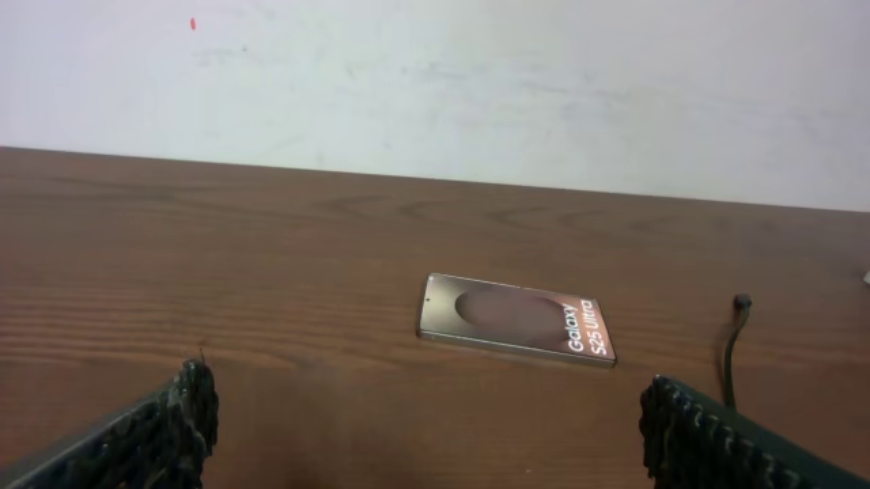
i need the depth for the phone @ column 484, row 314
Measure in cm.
Roughly 37.1 cm.
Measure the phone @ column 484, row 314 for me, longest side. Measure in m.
Roughly 0.157 m.
